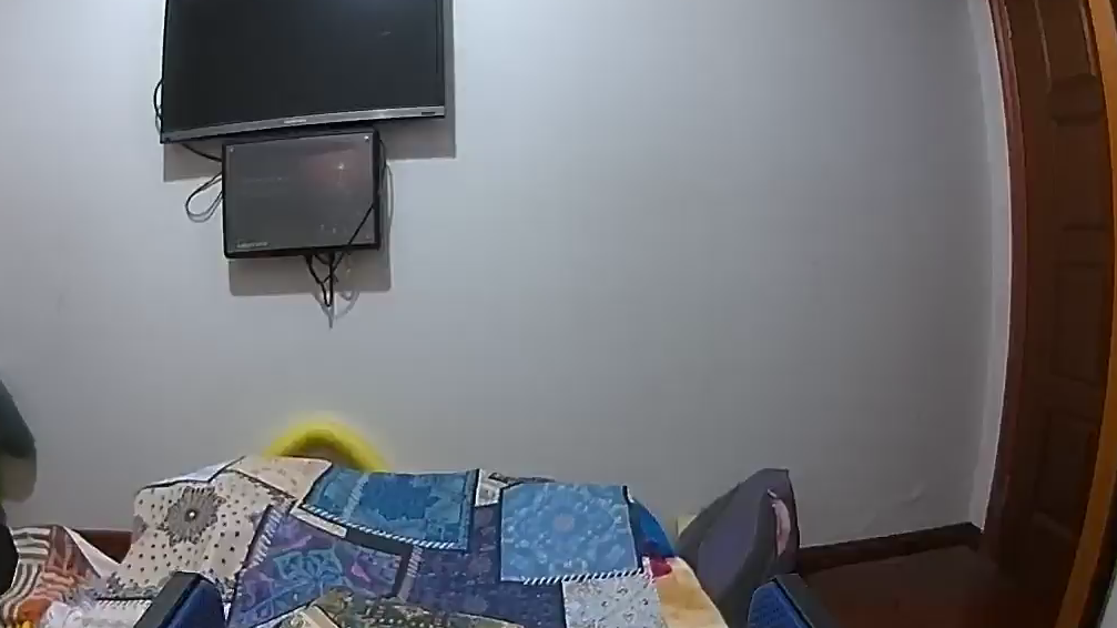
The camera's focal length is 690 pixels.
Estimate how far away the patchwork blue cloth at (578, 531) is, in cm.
99.3
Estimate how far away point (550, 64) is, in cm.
155.3
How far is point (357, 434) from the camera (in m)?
1.724
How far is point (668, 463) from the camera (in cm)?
176.6
